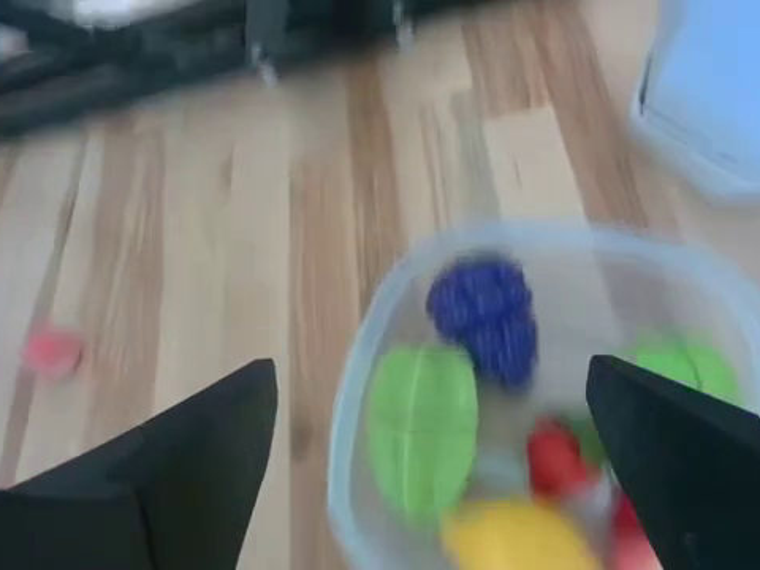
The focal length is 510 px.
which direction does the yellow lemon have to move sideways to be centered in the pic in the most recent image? left
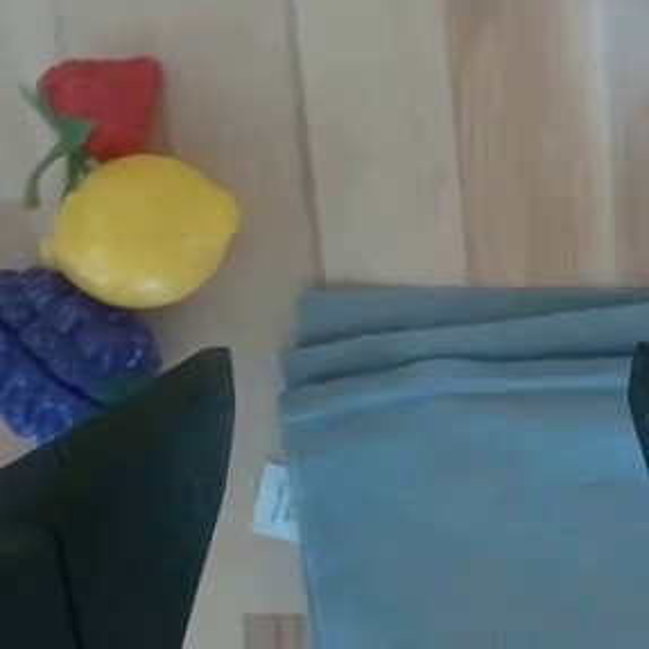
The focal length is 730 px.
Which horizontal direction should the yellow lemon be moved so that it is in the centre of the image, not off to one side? right
